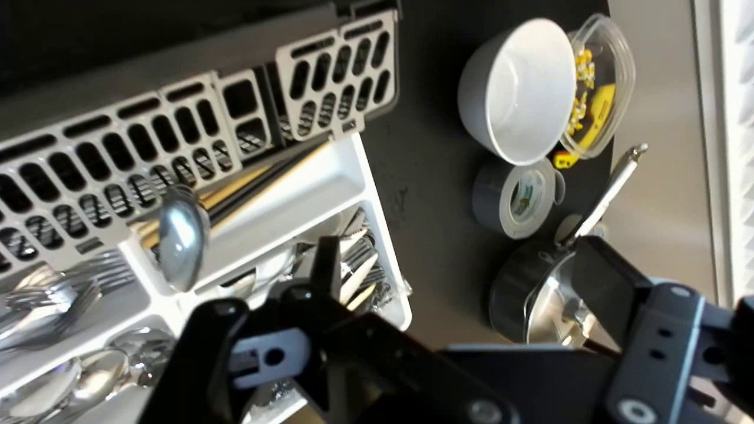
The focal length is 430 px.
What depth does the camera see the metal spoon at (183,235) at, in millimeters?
233 millimeters
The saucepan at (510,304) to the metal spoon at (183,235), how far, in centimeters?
55.6 centimeters
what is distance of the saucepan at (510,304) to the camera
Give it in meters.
0.675 meters
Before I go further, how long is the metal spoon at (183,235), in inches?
2.3 inches
